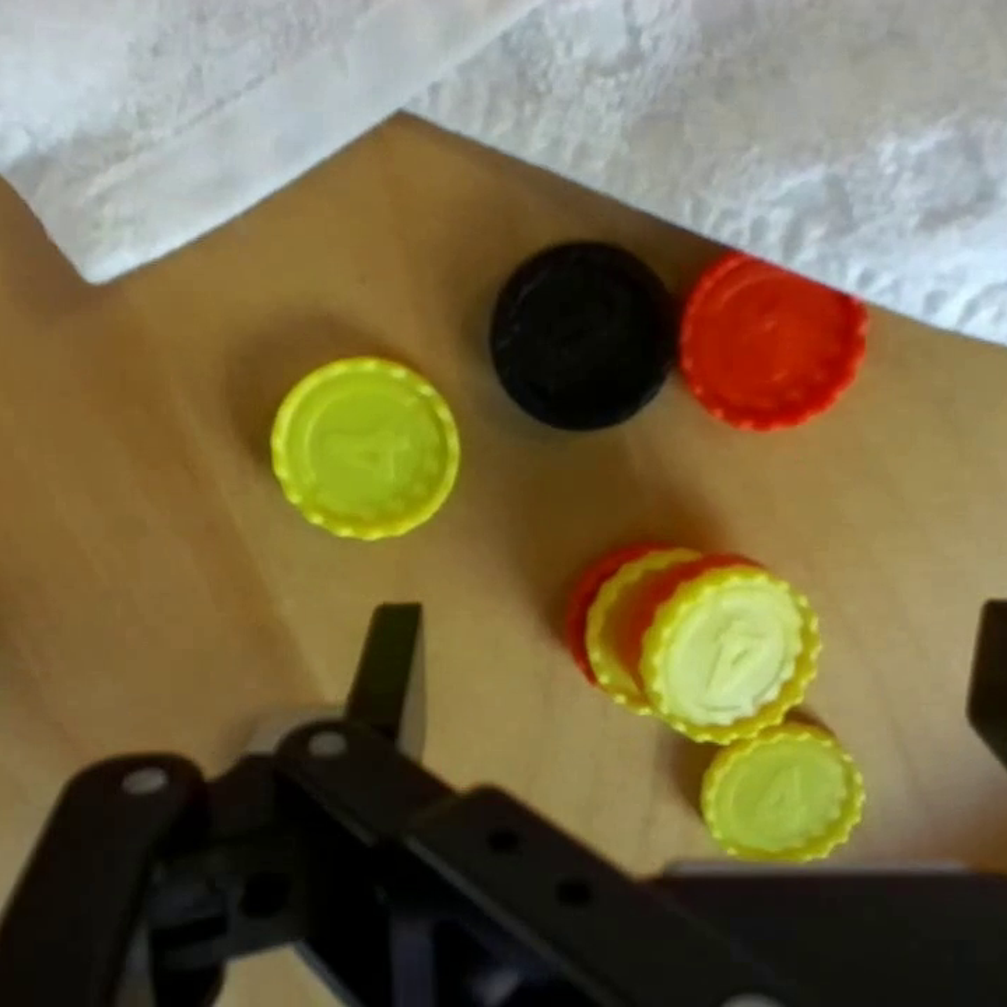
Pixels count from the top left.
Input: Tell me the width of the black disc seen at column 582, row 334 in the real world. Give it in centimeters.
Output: Roughly 3.1 cm
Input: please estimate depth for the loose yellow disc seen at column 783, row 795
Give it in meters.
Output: Roughly 0.202 m
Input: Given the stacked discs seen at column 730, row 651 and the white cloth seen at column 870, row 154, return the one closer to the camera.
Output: The white cloth
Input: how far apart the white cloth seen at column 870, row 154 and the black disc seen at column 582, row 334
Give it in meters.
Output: Roughly 0.051 m
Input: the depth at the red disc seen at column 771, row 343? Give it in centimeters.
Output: Roughly 17.3 cm
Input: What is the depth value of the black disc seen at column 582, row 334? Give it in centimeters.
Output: Roughly 17.1 cm
